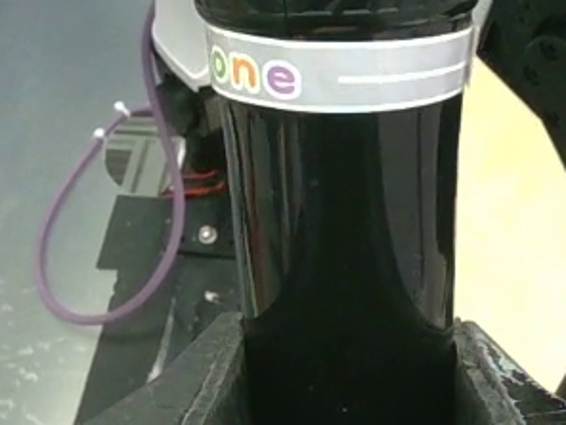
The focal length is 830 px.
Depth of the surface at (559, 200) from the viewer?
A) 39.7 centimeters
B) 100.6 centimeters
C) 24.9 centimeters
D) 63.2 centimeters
D)
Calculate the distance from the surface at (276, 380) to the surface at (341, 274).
2.1 centimeters
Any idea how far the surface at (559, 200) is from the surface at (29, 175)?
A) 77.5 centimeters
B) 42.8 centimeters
B)
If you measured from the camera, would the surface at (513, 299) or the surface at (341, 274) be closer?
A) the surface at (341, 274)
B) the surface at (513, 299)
A)
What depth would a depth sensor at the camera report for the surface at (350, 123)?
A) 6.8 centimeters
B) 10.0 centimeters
B)
